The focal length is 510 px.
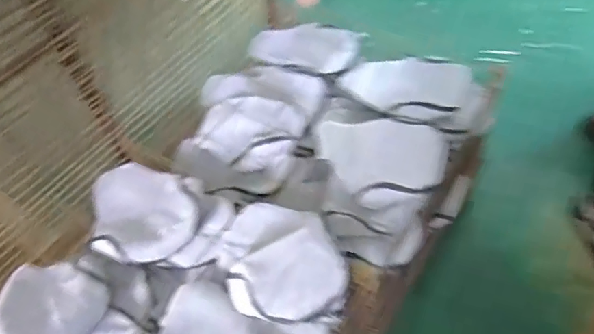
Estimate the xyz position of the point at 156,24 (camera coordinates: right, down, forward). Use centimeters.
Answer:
(-29.6, -30.0, 106.4)

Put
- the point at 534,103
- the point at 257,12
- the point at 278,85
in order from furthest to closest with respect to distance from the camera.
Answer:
the point at 534,103, the point at 257,12, the point at 278,85

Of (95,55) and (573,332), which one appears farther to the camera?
(573,332)

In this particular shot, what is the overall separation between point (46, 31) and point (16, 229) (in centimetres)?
43.6

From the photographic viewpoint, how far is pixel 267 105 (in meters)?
1.144

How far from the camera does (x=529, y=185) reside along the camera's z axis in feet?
4.308

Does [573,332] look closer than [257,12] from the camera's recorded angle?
Yes

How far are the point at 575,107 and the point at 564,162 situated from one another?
30.9 centimetres

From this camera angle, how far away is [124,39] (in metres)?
1.014

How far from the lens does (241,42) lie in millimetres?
1355

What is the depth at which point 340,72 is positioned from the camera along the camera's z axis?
122.9 cm

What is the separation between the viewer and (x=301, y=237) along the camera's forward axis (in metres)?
0.871

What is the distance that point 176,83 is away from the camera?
1225 millimetres

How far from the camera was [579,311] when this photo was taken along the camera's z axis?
1.134m

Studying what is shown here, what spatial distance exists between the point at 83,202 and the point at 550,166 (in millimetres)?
1201

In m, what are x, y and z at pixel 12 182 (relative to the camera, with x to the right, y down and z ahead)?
(-0.560, 0.030, 0.998)

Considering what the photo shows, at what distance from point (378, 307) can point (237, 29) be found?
0.773 meters

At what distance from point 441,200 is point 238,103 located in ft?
1.685

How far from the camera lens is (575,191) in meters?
1.295

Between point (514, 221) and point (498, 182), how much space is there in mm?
111

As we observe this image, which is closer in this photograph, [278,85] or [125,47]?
[125,47]

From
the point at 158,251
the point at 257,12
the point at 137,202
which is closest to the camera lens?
the point at 158,251

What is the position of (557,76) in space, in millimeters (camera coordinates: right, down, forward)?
(858, -297, 1668)
